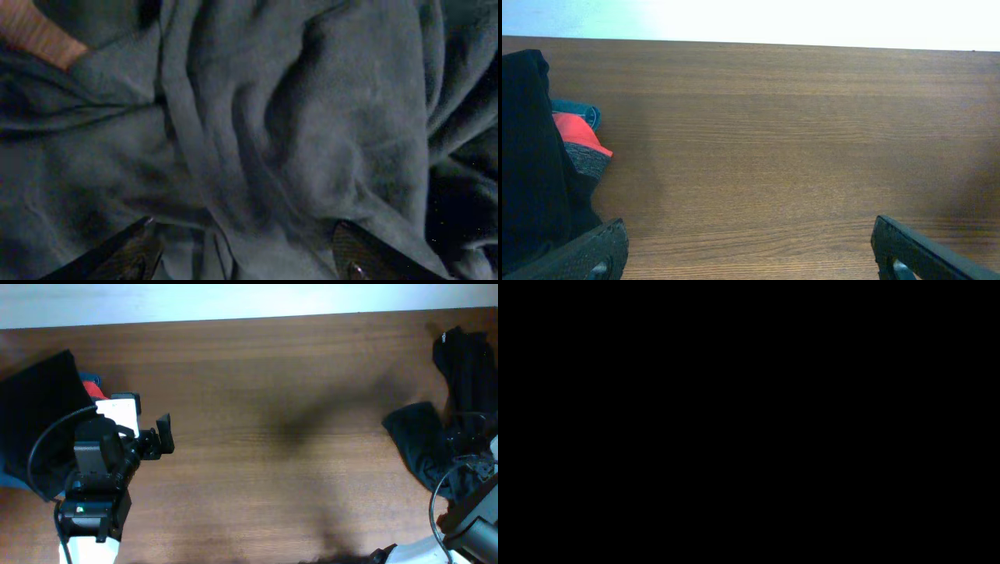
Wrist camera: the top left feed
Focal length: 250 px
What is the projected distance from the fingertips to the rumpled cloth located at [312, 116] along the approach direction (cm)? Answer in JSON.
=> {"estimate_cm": 2}
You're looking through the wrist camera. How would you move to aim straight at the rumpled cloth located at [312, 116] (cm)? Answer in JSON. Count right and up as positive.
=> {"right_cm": 3, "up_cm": 4}
